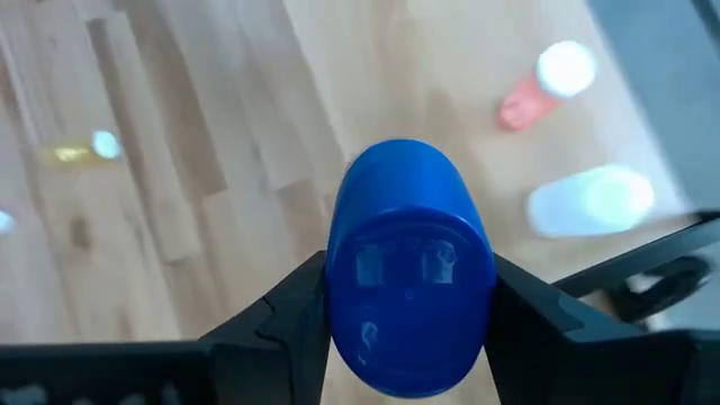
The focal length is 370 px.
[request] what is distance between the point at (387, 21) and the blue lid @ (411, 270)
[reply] 8.3 inches
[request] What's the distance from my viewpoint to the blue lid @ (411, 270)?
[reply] 3.2 inches
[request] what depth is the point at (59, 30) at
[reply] 15.3 inches
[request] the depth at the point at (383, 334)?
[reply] 3.4 inches
